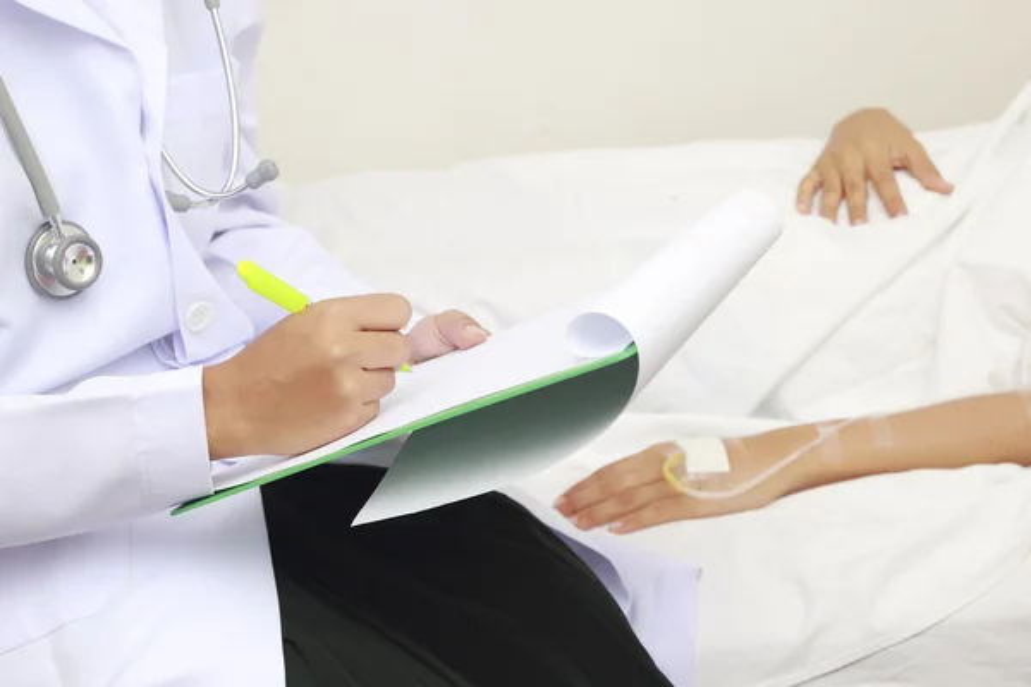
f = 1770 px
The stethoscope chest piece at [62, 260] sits 1109 mm from the camera.
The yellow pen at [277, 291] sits 1144 mm from the camera.
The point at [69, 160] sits 1142 mm from the camera.
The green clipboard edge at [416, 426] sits 987 mm from the camera.
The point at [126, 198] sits 1174 mm from the camera.
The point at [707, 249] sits 1048 mm from the camera.
